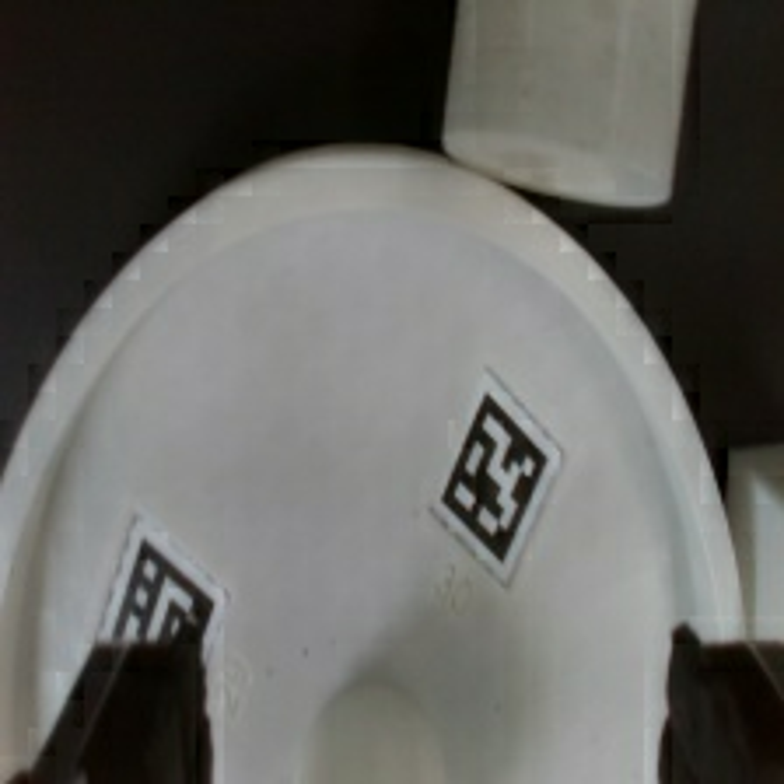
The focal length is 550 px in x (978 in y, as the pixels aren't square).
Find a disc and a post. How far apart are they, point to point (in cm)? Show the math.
Disc: pixel (334, 386), depth ≈ 13.5 cm
Post: pixel (568, 89), depth ≈ 8.8 cm
Gap across the image ≈ 5.0 cm
Depth gap = 13.5 - 8.8 = 4.7 cm
Straight-line distance = √(gap across the image² + depth gap²) = √(5.0² + 4.7²) = 6.9 cm
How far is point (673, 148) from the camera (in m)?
0.096
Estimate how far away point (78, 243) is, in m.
0.129
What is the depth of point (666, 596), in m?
0.151
